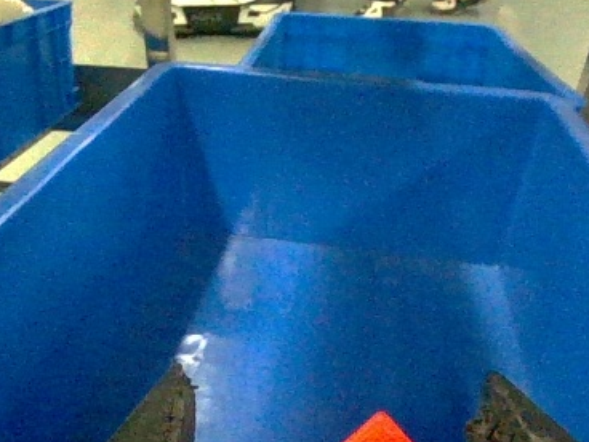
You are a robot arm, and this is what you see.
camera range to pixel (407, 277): 59.8 cm
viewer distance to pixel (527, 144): 56.7 cm
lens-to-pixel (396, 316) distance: 55.0 cm
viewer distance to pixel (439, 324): 54.2 cm
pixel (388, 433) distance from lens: 8.1 cm
